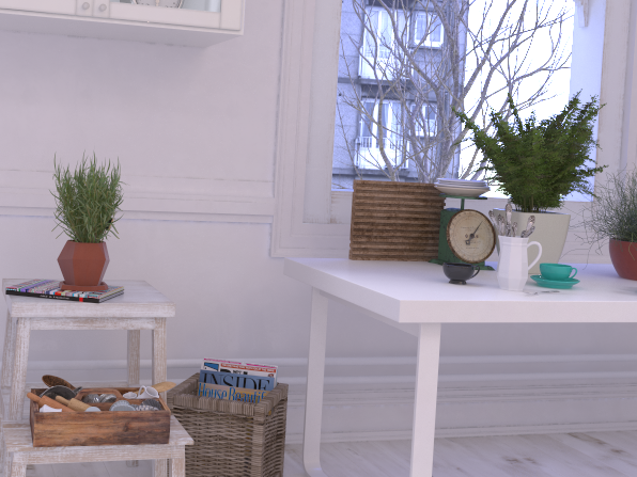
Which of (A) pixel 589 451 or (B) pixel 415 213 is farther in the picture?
(A) pixel 589 451

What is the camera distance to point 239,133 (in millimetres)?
2960

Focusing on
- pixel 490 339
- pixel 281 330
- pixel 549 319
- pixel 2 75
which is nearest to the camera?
pixel 549 319

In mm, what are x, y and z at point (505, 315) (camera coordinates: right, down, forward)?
(414, 170, 2184)

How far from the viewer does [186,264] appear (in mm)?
2939

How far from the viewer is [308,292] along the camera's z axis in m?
3.10

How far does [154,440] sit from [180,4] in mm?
1116

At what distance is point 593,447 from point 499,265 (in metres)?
1.21

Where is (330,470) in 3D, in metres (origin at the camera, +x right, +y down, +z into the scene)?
(0.03, 0.68, 2.84)

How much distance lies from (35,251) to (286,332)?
0.85 m

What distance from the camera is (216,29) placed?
2503 millimetres

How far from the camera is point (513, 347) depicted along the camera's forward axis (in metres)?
3.41

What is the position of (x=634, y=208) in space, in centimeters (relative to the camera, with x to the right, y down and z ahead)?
(87, -9, 271)

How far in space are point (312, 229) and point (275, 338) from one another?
0.37m

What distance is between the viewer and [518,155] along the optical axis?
2.64 meters

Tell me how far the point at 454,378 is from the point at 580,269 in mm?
589

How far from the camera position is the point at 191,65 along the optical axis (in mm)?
2878

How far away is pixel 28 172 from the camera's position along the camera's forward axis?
2.72 metres

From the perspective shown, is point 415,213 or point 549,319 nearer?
point 549,319

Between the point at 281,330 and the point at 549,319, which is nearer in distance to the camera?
the point at 549,319

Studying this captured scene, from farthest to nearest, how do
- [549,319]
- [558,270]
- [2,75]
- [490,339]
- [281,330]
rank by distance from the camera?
[490,339] → [281,330] → [2,75] → [558,270] → [549,319]

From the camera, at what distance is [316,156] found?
3103 millimetres

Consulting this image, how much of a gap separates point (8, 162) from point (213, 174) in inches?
24.7
